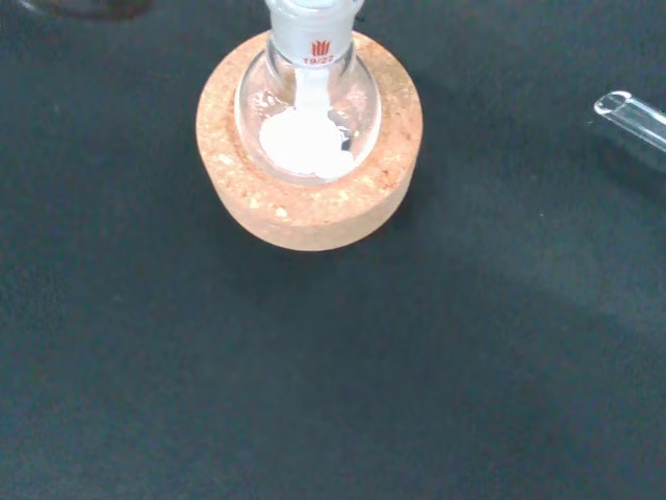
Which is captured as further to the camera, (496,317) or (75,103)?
(75,103)

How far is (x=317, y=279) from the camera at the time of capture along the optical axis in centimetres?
23.1

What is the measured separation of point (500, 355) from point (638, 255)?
0.214ft

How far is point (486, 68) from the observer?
25.8 cm

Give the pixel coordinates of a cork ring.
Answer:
(313,208)

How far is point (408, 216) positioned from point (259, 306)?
2.56 inches

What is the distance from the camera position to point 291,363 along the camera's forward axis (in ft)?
0.727

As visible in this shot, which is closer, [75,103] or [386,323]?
[386,323]

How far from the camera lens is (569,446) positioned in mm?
215

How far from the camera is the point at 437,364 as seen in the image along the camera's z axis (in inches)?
8.76

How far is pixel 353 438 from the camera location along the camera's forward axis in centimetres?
21.4

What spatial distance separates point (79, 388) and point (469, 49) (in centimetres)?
19.6

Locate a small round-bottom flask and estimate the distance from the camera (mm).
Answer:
[306,103], 193 mm

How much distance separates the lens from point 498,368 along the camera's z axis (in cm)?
22.2

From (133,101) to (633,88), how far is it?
19.8cm

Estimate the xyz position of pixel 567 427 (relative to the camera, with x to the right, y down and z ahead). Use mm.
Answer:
(78, 60, 217)

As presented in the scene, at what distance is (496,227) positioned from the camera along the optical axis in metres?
0.238

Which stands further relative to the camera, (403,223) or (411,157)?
(403,223)

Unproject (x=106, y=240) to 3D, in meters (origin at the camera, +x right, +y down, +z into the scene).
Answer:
(-0.084, -0.004, 0.234)
